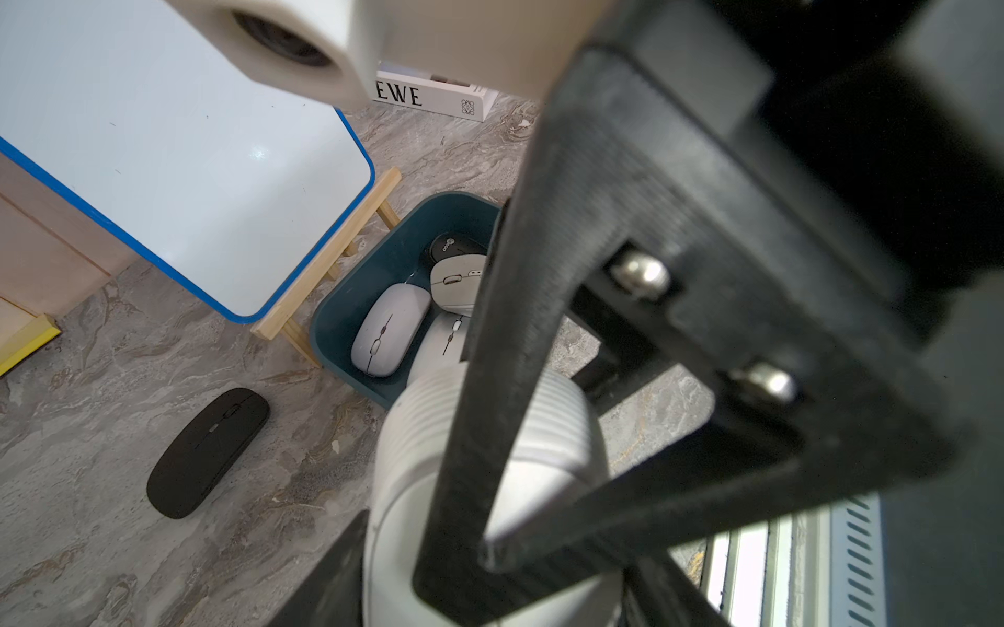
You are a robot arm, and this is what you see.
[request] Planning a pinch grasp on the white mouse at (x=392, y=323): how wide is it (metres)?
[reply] 0.056
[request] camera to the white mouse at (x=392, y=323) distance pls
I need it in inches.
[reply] 14.4
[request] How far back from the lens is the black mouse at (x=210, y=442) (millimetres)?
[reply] 317
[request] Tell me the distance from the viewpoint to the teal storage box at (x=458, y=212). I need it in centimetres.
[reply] 42.6
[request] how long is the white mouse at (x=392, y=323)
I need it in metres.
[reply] 0.105
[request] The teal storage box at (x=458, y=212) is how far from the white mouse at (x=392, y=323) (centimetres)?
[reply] 15.2
